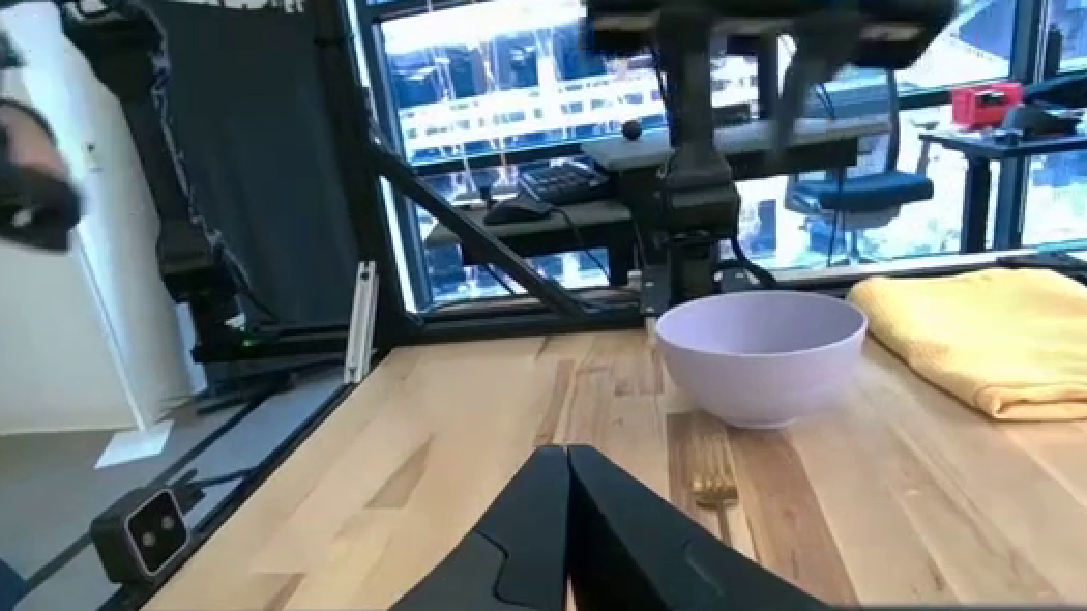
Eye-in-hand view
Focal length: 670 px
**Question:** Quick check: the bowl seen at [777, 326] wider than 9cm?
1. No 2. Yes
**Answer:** 2

